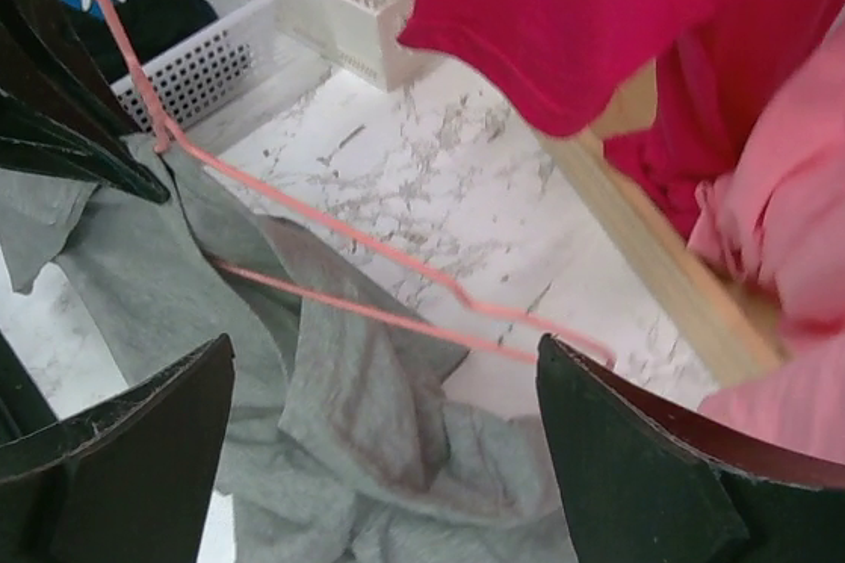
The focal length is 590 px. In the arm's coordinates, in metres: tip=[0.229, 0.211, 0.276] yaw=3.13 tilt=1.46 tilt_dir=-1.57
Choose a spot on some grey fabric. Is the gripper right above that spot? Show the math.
Grey fabric: at (392, 501)
Going straight down, the gripper lands at: (439, 530)
Gap right in the picture: about -0.023 m
Gap up in the picture: about 0.010 m
Picture right, in the arm's axes = (cos(yaw), sin(yaw)) = (cos(3.13), sin(3.13)) = (-1.000, 0.012)
Picture up, in the arm's axes = (-sin(yaw), cos(yaw)) = (-0.012, -1.000)
Move = gap right * picture right + gap up * picture up = -0.023 * (-1.000, 0.012) + 0.010 * (-0.012, -1.000) = (0.023, -0.010) m
New position = tip + move = (0.229, 0.211) + (0.023, -0.010) = (0.252, 0.201) m
Length of the move = sqrt(0.023^2 + (-0.010)^2) = 0.025 m
Lined up (within 0.02 m)? 0.025 >= 0.02, so no
